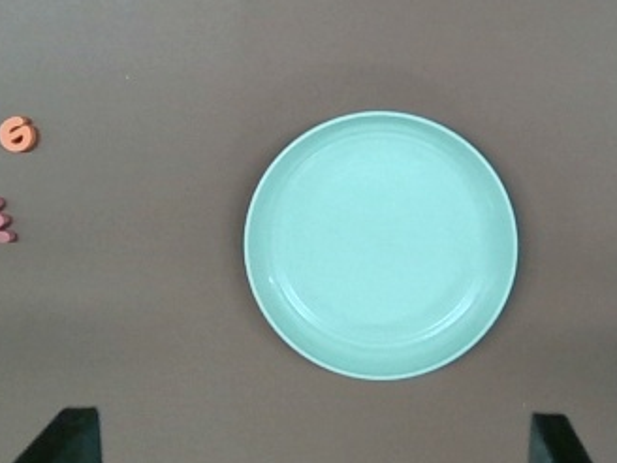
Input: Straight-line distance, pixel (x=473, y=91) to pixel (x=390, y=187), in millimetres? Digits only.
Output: 93
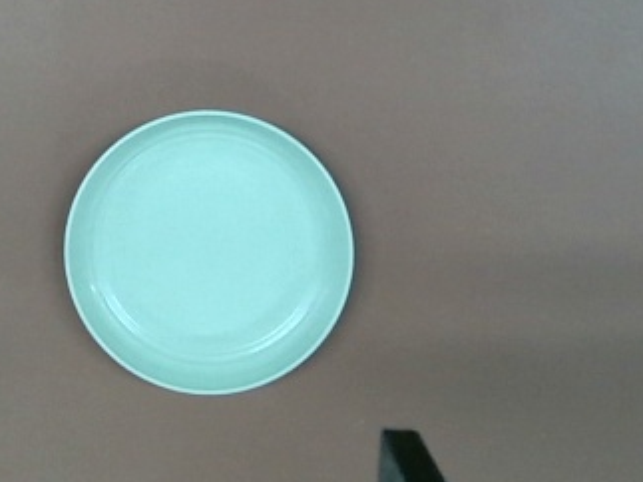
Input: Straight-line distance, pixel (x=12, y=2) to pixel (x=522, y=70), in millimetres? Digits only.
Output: 358
